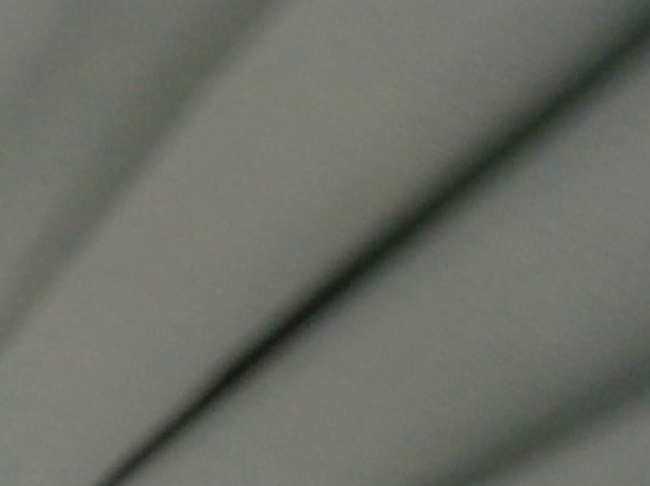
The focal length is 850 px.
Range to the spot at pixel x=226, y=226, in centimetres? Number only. 25.7
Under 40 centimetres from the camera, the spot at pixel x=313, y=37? yes
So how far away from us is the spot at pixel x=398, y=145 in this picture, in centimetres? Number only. 22.5
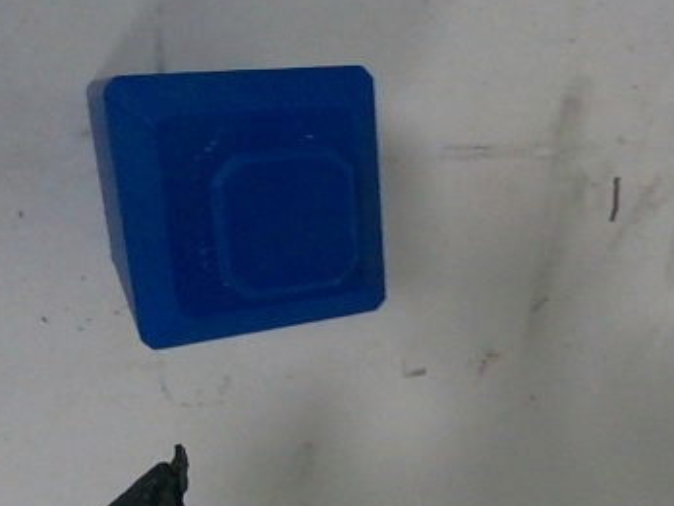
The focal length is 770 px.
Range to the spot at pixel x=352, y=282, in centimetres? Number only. 13.5
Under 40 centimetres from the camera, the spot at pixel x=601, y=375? yes
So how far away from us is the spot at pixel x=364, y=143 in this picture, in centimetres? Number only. 13.3
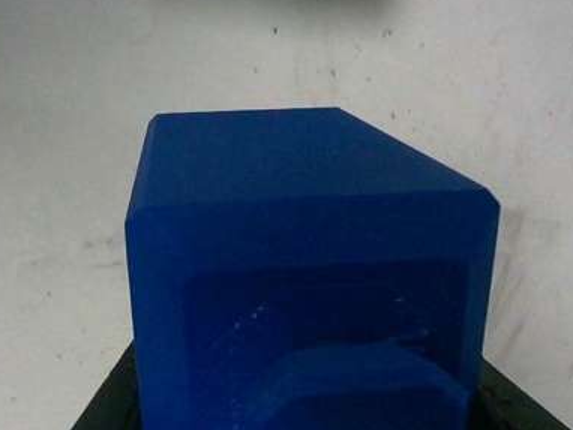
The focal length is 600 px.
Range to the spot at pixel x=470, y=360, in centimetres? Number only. 8.0
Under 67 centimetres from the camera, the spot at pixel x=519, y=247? yes
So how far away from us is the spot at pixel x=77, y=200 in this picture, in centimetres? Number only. 22.2
